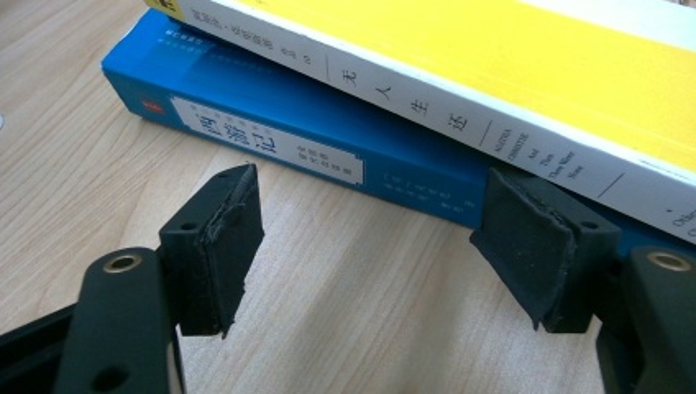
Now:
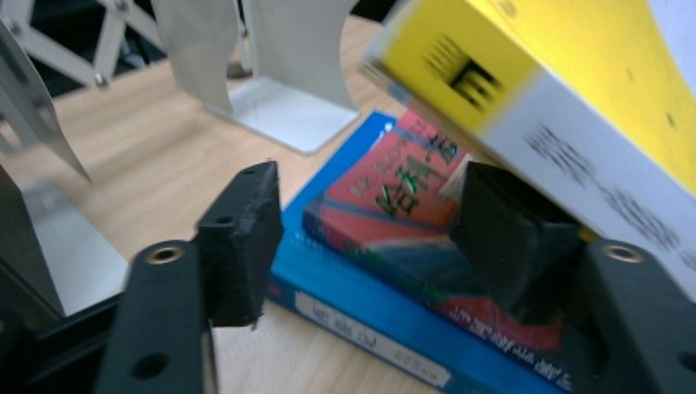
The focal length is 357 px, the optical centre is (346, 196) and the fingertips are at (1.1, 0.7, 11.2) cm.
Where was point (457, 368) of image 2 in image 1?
[367, 149]
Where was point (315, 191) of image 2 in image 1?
out of view
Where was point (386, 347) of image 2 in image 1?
[288, 146]
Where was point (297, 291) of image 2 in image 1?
[172, 98]
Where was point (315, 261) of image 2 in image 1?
[188, 57]
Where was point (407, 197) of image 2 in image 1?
out of view
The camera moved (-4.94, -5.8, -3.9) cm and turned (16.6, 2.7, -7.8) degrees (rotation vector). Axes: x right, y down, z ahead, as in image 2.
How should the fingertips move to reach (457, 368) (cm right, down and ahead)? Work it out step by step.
Match in image 1: (367, 149)
Lens distortion: small
With the camera's turn undone = (367, 149) rotated by (-16.6, -2.7, 7.8) degrees = (349, 255)
Shift in y = 255 - 368 = -113 px
Pixels from centre = 255 - 196 = 59 px
Depth = (focal length * move down - pixels from centre * move ahead) / shift = (357 * (-5.8) - 59 * (-3.9)) / (-113) = (-2070.6 - (-230.1)) / (-113) = -1840.5 / (-113) = 16.3 cm
Right of the camera = (x - centre x) * depth / focal length = (457 - 346) * 16.3 / 357 = 5.1 cm
Down from the camera = (y - centre y) * depth / focal length = (368 - 196) * 16.3 / 357 = 7.9 cm
Offset = (right, down, depth) - fingertips = (5.1, 7.9, 16.3) - (1.1, 0.7, 11.2) = (4.0, 7.2, 5.1) cm
Would the fingertips close on that exact spot? no
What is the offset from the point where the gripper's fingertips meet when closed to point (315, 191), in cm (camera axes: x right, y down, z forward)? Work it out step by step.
Match in image 1: out of view, so can't triangulate
Depth ~ 22.8 cm
Right of the camera = (x - centre x) * depth / focal length = (315 - 346) * 22.8 / 357 = -2.0 cm
Down from the camera = (y - centre y) * depth / focal length = (191 - 196) * 22.8 / 357 = -0.3 cm
Offset = (right, down, depth) - fingertips = (-2.0, -0.3, 22.8) - (1.1, 0.7, 11.2) = (-3.1, -1.0, 11.6) cm
Would the fingertips close on that exact spot? no
